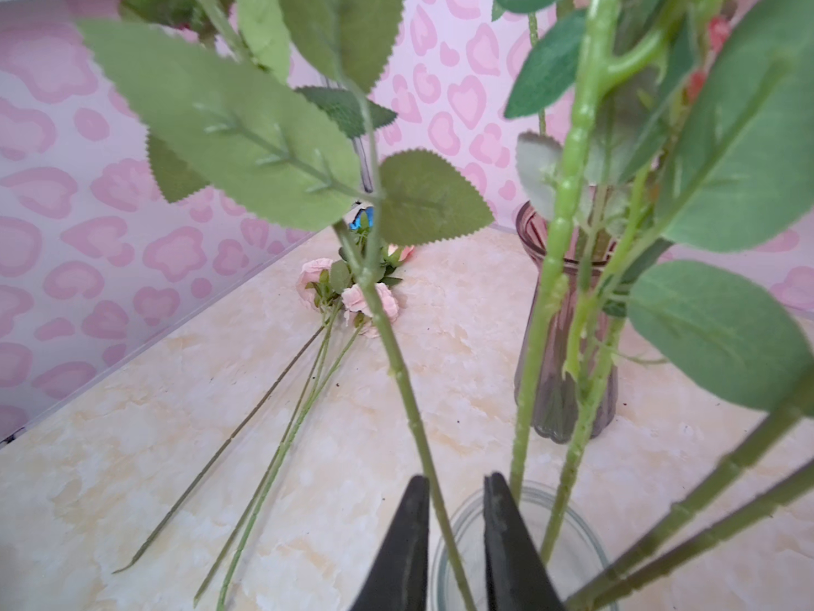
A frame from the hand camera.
quick check: the thin green stem at column 267, row 395 left or right of the tool tip left
If the end effector travels 70 centimeters straight along where it's pointed, does it stop short of the thin green stem at column 267, row 395? no
